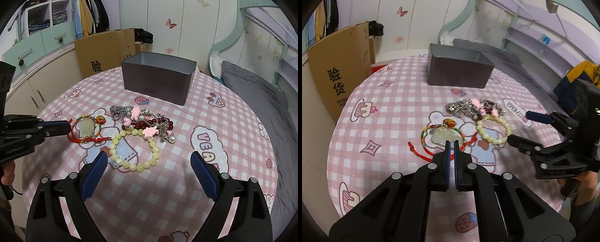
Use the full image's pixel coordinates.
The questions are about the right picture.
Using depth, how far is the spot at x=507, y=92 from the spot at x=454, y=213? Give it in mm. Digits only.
312
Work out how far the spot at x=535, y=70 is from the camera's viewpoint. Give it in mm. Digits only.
1251
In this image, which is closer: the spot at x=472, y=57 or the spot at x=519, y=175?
spot at x=519, y=175
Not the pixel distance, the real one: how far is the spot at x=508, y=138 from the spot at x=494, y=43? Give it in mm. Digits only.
1921
